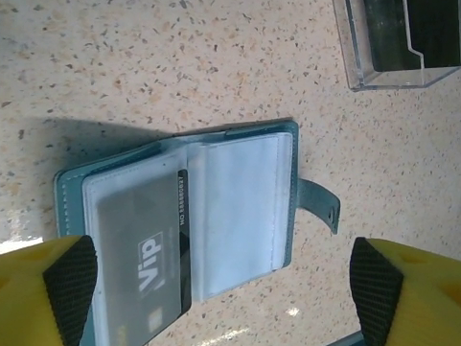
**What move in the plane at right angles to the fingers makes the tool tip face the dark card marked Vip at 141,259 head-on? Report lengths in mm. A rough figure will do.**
39 to the left and 67 down

